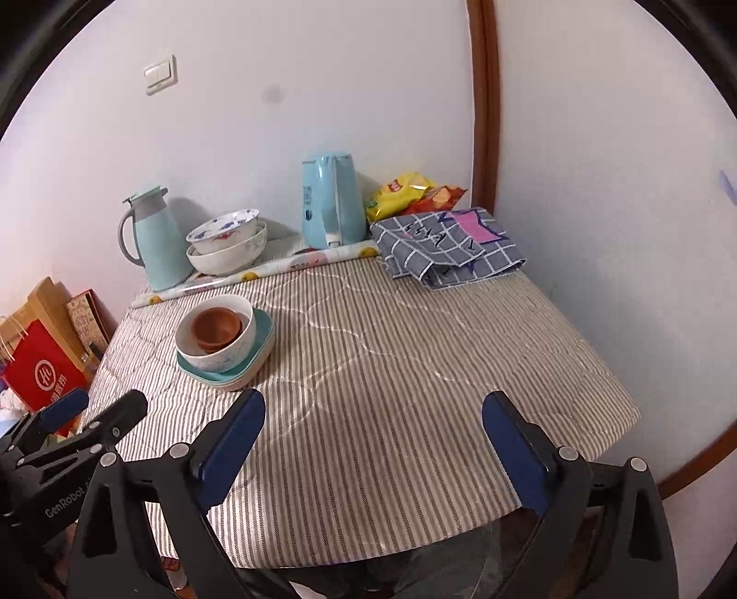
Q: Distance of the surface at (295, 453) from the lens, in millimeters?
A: approx. 275mm
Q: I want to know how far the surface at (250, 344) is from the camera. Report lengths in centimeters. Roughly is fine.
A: approx. 34cm
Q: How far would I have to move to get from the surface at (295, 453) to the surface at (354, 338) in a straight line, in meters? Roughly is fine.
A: approx. 0.18m
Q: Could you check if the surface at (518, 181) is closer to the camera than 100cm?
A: yes
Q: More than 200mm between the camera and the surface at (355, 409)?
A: yes
